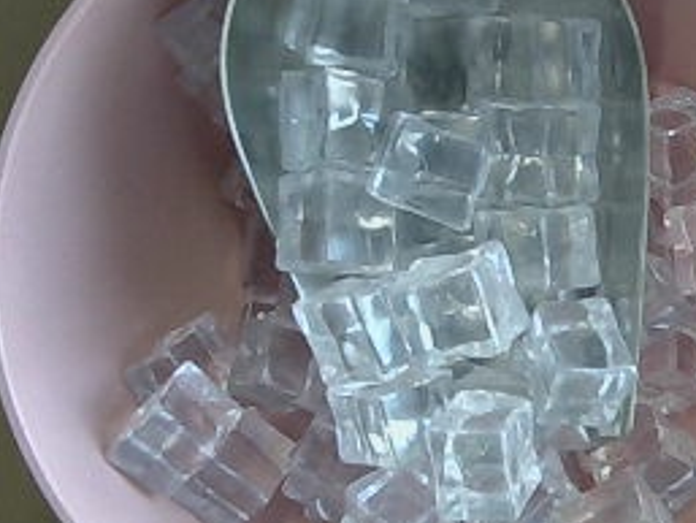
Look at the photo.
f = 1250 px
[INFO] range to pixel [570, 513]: 30.2 cm
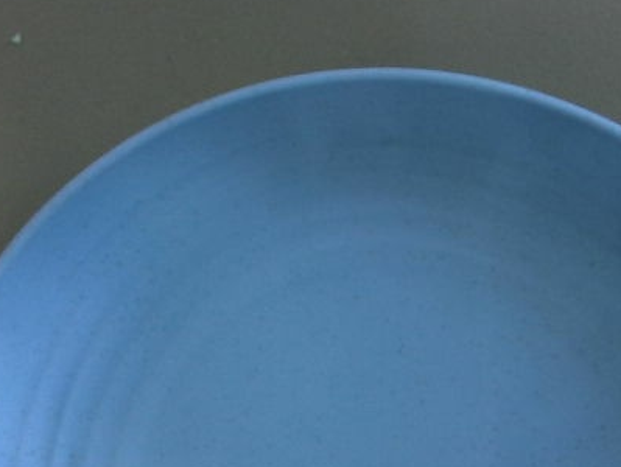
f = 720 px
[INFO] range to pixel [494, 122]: 16.0 cm
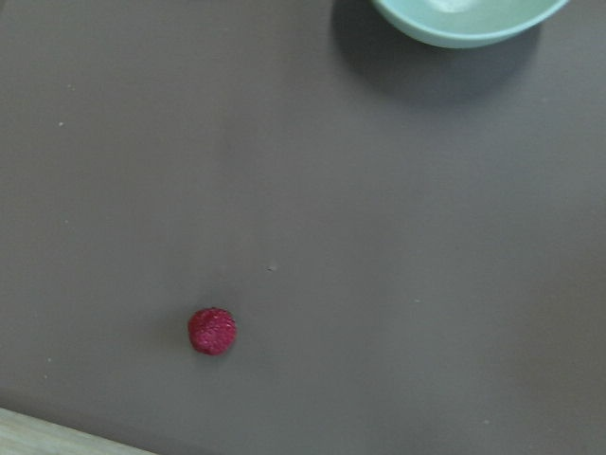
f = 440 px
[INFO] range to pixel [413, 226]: 28.8 cm
